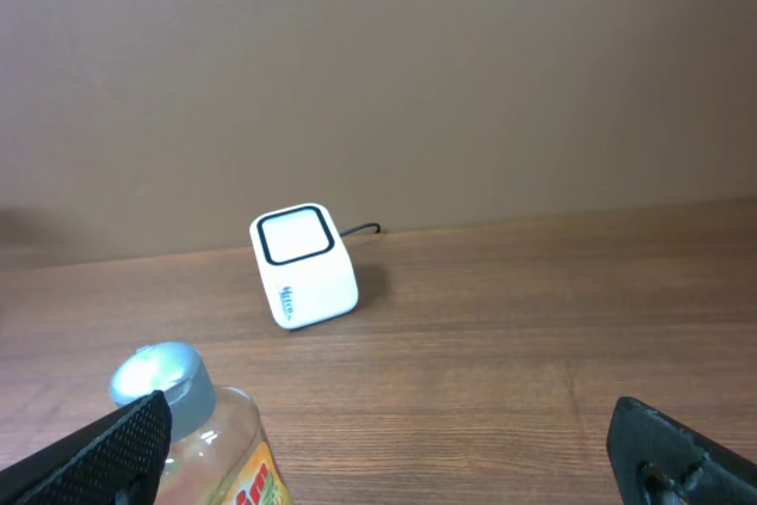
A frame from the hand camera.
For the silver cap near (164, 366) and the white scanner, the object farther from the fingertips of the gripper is the white scanner.
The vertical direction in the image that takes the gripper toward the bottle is down.
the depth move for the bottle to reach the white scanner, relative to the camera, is farther
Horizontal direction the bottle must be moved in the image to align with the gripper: right.
